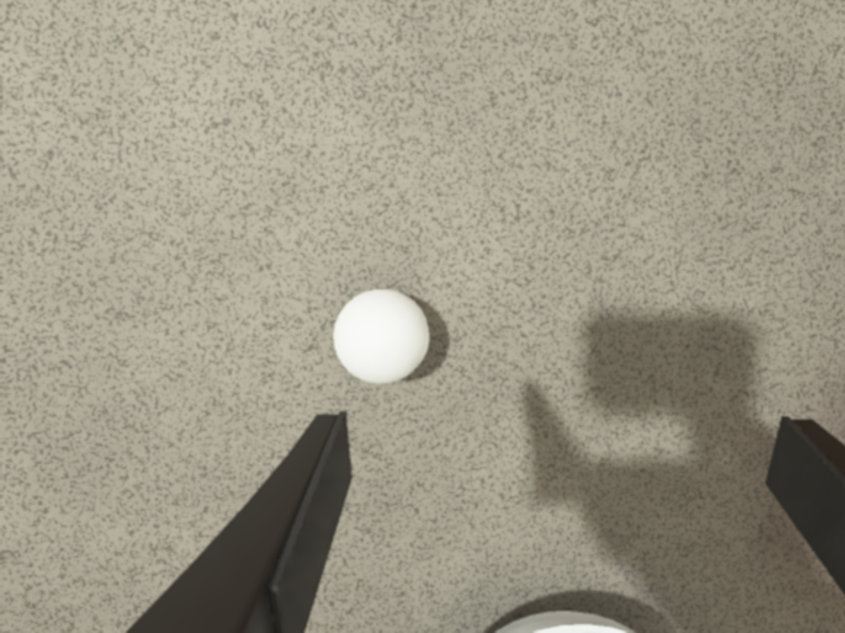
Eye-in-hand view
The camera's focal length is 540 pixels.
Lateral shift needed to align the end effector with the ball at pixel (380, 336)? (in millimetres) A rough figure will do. 51 to the left
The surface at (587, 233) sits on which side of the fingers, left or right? right
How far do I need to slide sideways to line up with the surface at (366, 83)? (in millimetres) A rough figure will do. 62 to the left
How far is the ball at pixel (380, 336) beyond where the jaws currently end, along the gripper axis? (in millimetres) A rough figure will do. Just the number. 110
